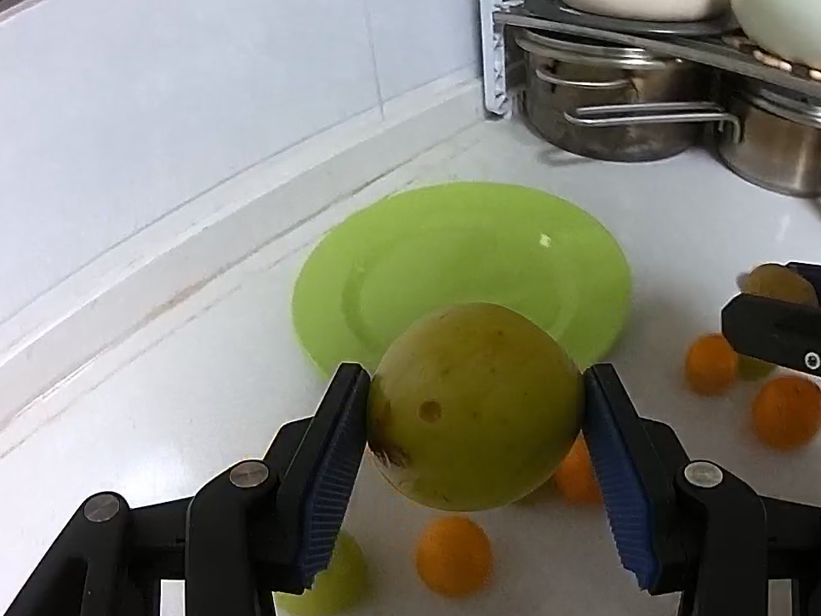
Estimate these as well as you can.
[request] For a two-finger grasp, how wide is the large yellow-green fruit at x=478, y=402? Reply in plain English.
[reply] The real-world width of the large yellow-green fruit at x=478, y=402 is close to 0.05 m.
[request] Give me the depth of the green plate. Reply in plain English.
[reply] From the lens, the green plate is about 0.39 m away.
